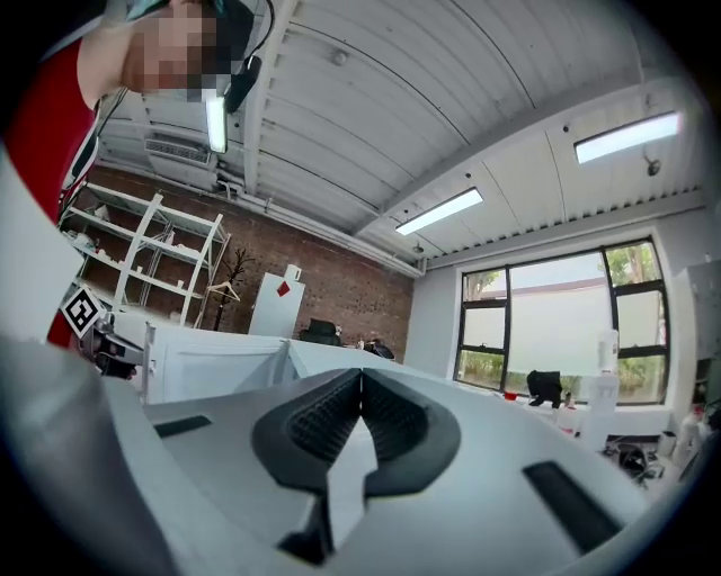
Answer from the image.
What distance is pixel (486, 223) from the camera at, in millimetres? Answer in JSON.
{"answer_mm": 2082}
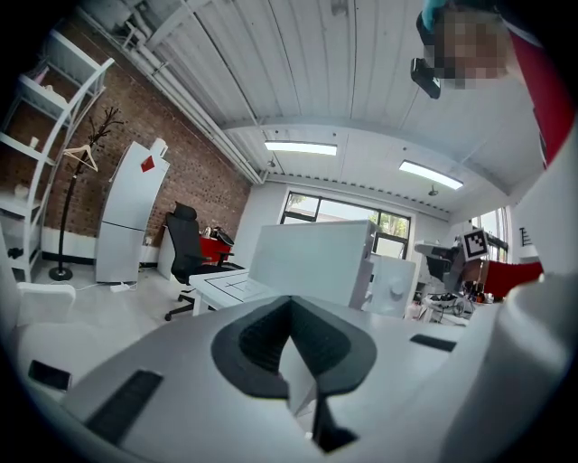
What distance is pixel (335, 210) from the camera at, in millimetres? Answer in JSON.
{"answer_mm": 3455}
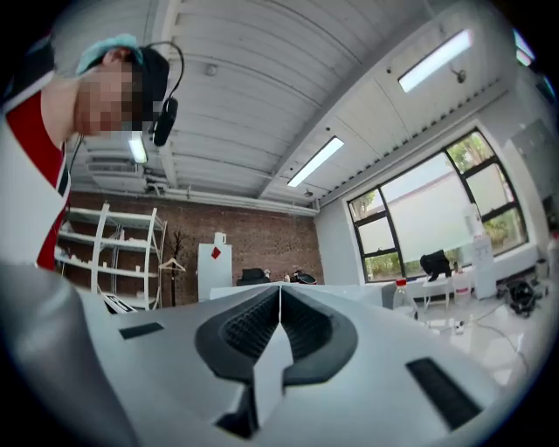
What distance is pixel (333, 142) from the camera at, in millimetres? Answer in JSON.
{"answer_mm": 1472}
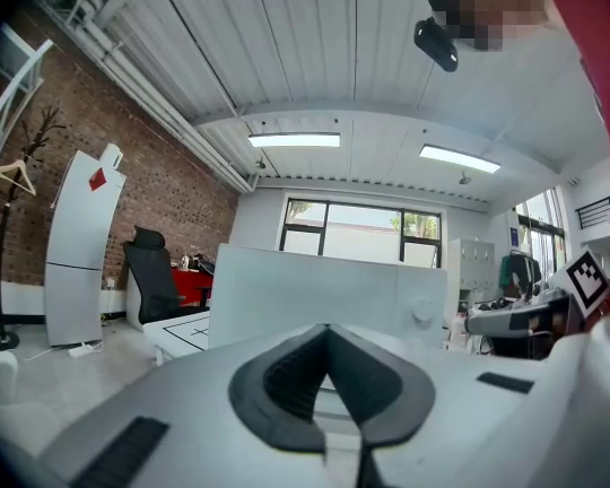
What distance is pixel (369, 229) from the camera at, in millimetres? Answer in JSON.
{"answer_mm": 3330}
